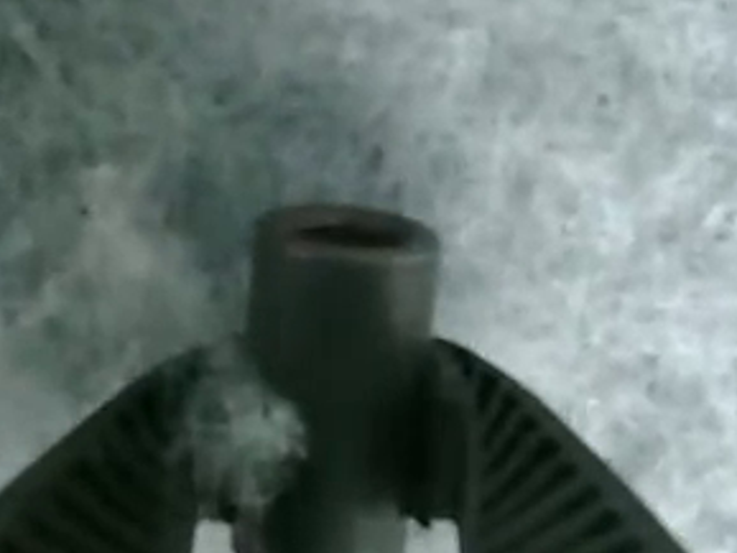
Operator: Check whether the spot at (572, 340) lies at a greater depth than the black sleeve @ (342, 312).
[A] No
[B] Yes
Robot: [B]
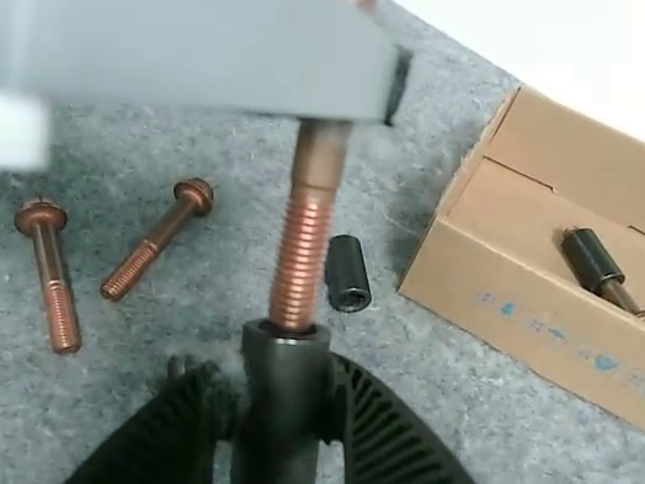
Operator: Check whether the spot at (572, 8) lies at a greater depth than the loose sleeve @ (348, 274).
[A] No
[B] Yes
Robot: [B]
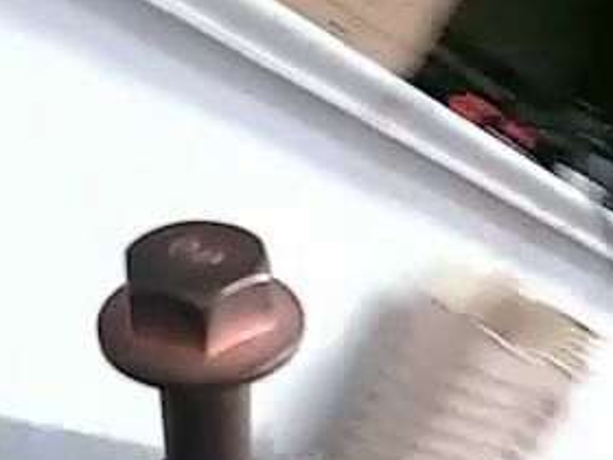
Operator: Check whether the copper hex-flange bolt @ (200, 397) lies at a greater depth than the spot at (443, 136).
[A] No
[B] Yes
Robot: [A]
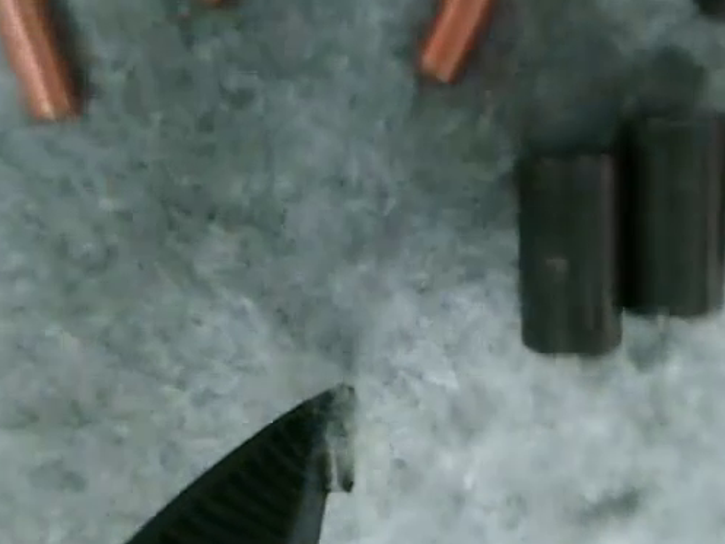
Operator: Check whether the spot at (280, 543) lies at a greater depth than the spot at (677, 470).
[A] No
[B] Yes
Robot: [A]
